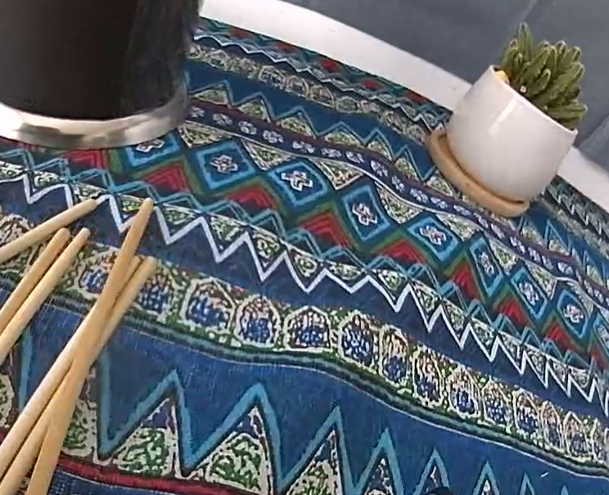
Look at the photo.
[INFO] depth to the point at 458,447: 6.7 in
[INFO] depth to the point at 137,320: 6.1 in
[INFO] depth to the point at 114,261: 6.6 in
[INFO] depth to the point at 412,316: 8.2 in
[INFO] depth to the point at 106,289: 6.1 in
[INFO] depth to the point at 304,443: 5.8 in
